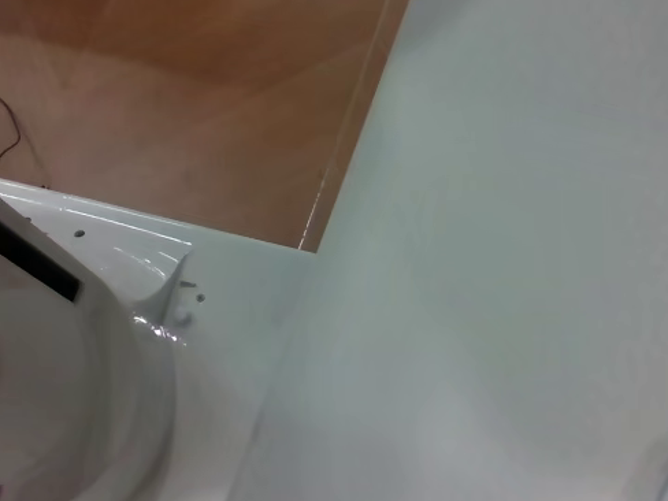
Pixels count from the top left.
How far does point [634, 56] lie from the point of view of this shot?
25.1 cm
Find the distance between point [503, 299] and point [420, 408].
3.9 cm
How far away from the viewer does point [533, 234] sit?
23.7 cm
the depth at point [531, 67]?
25.3 cm
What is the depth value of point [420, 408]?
22.8 cm
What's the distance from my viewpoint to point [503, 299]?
23.4 cm
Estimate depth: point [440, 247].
23.8 cm
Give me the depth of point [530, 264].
23.4 cm
